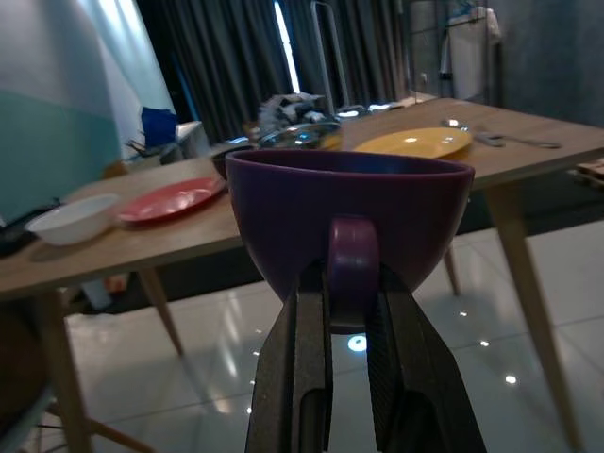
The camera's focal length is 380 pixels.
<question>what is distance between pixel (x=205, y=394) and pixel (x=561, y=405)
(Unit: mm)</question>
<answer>Approximately 943 mm.</answer>
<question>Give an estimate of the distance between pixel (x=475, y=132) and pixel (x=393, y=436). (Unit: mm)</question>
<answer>I'd say 648 mm.</answer>
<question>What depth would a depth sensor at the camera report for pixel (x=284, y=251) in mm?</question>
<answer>124 mm or so.</answer>
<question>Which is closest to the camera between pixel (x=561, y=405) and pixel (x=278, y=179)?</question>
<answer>Pretty sure it's pixel (x=278, y=179).</answer>
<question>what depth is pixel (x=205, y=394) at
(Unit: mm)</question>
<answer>Pixel (x=205, y=394) sits about 1188 mm away.</answer>
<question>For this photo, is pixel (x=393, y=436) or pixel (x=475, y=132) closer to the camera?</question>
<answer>Pixel (x=393, y=436) is closest.</answer>
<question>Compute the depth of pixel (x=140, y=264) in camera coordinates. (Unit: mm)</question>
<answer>It's 528 mm away.</answer>
